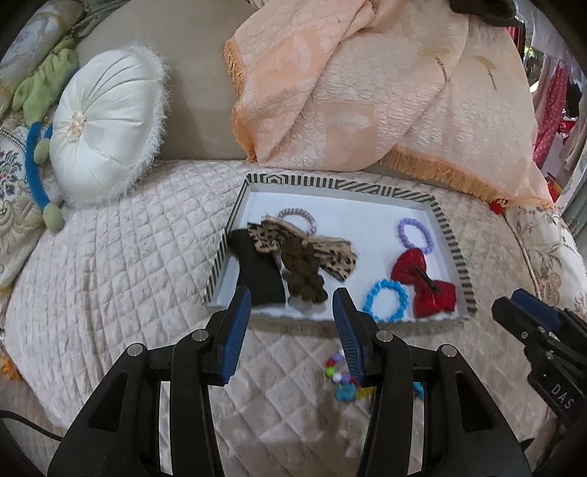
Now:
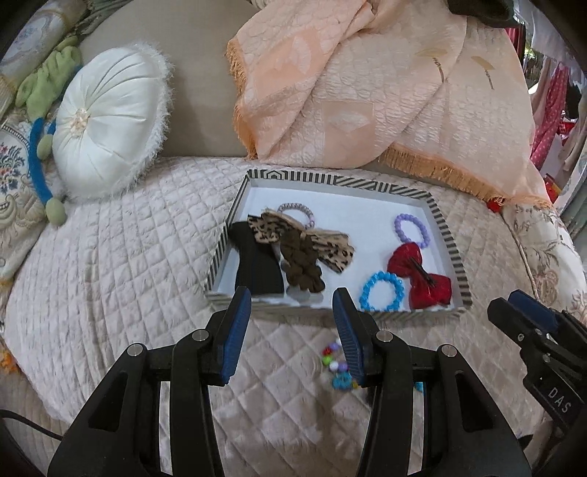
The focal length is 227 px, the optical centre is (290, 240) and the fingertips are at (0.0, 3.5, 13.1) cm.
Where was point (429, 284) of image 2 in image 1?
[433, 291]
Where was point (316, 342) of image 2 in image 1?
[319, 354]
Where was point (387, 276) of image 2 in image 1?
[391, 284]
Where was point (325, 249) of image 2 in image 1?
[327, 257]
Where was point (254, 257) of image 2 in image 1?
[254, 266]
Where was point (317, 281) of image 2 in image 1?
[319, 291]
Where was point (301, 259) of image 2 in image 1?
[302, 268]
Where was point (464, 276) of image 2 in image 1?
[468, 282]
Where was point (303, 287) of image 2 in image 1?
[305, 298]
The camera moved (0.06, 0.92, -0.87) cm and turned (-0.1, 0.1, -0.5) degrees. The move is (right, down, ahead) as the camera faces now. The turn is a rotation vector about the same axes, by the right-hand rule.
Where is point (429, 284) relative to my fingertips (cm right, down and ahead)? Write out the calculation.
Same point in image 1: (433, 291)
Lens distortion: too large to triangulate
Depth by eye: about 25.1 cm
Right of the camera: about 18.1 cm
Down from the camera: about 5.7 cm
From the fingertips = (right, down, depth) - fingertips = (18.1, 5.7, 25.1) - (0.0, 3.5, 13.1) = (18.1, 2.2, 12.0) cm
Between the fingers? no
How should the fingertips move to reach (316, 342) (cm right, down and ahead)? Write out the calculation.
Same point in image 1: (319, 354)
Lens distortion: too large to triangulate
Depth by eye: about 22.5 cm
Right of the camera: about 2.8 cm
Down from the camera: about 11.0 cm
From the fingertips = (right, down, depth) - fingertips = (2.8, 11.0, 22.5) - (0.0, 3.5, 13.1) = (2.8, 7.5, 9.4) cm
Between the fingers? no
